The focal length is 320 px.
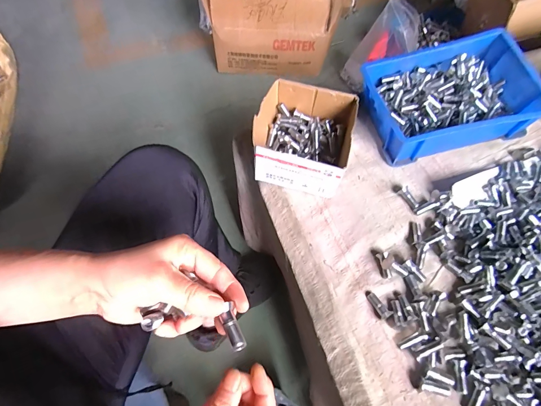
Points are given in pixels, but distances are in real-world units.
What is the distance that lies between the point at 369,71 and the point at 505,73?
0.234 m

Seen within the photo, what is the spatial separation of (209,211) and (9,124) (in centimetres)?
89.0

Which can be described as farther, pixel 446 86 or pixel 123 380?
pixel 446 86

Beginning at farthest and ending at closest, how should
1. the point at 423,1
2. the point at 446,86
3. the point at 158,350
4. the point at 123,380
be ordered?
the point at 423,1
the point at 158,350
the point at 446,86
the point at 123,380

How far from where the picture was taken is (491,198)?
0.508 m

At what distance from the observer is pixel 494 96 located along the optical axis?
0.548 m

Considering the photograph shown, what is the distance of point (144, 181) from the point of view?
397 millimetres

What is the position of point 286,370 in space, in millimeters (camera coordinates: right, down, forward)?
(34, 358, 688)

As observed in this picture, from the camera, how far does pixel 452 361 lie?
39.7cm

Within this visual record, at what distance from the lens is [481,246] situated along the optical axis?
1.474 feet

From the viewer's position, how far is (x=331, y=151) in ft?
1.733

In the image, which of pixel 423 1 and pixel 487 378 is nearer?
pixel 487 378

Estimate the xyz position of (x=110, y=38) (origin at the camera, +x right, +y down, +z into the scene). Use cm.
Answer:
(-67.9, -70.1, 136.9)

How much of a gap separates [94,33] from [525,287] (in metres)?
1.615

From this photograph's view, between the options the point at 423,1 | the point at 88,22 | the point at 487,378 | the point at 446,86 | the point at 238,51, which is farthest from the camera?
the point at 423,1

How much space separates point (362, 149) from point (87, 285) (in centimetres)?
46.5

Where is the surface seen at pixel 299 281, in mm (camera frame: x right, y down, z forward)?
(42, 112, 459)

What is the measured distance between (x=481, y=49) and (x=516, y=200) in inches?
10.68

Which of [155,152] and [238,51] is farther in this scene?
[238,51]

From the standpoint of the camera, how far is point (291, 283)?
2.106ft

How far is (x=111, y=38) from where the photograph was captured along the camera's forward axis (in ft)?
4.549

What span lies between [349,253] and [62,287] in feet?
1.155

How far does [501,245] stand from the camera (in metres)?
0.444
